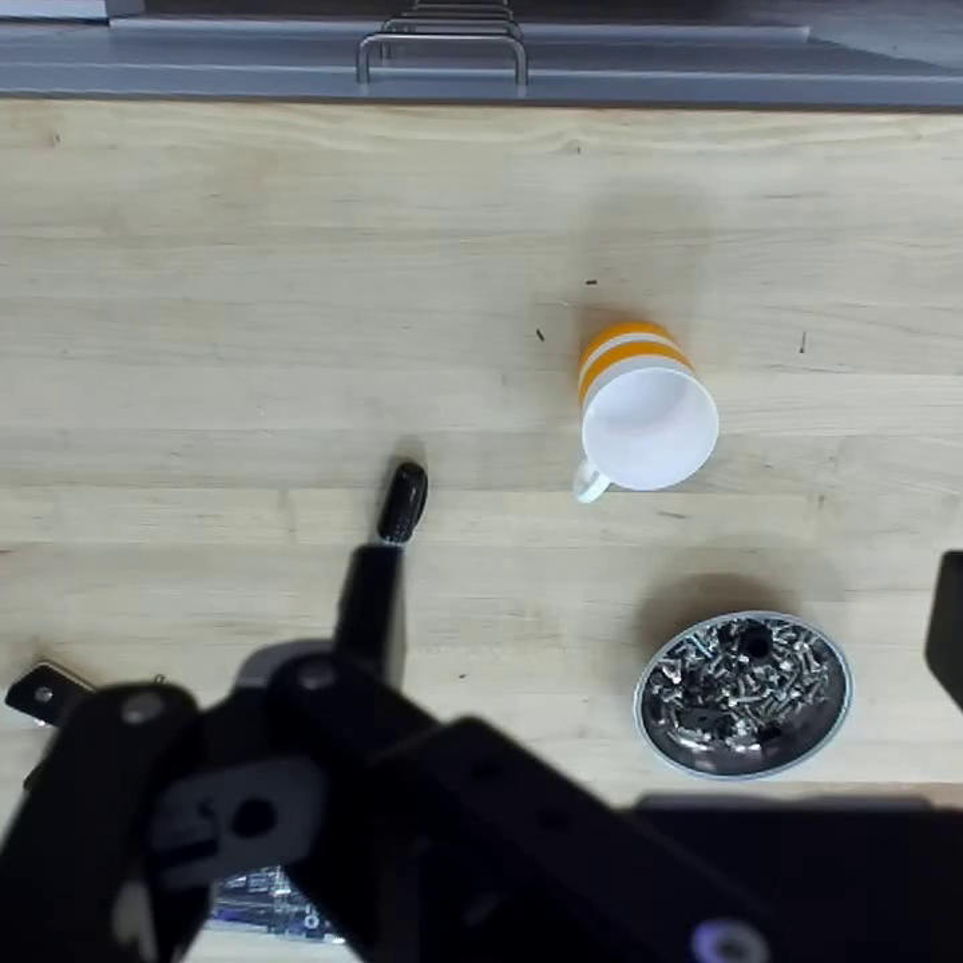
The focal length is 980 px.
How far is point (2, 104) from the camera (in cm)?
52.4
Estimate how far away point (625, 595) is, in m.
0.677
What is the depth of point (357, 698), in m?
0.112
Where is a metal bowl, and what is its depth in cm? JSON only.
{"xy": [803, 741], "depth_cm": 69.6}
